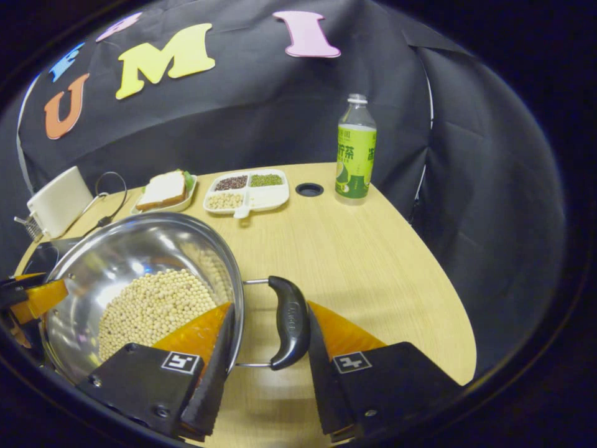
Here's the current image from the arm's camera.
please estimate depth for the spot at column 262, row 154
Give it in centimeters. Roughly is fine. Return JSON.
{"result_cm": 60}
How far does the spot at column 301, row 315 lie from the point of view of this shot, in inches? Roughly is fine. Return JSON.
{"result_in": 4}
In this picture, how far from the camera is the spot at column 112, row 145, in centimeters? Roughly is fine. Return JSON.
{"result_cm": 42}
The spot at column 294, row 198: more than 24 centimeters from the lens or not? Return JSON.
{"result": true}
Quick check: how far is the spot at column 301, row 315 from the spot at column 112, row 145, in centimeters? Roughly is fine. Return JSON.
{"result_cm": 80}
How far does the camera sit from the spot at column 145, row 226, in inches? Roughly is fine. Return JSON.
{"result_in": 8}
